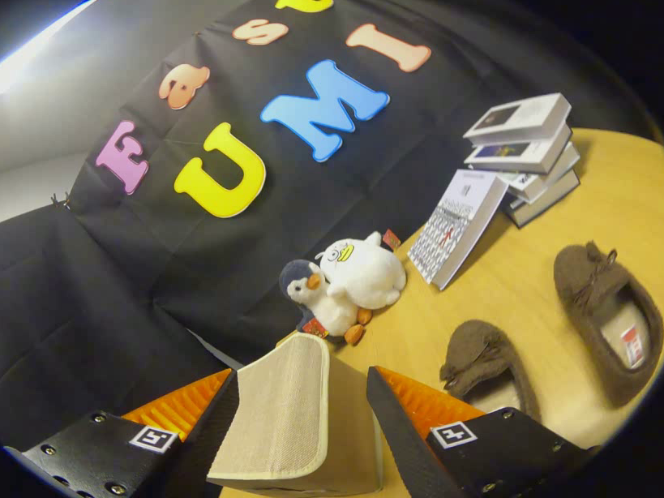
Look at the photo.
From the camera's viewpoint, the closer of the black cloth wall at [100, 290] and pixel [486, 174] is pixel [486, 174].
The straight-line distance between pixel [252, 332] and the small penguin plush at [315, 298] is 57.1 centimeters.
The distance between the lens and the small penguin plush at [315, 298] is 55.1 centimeters.
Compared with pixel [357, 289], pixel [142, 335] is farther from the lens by 18.8 centimeters.
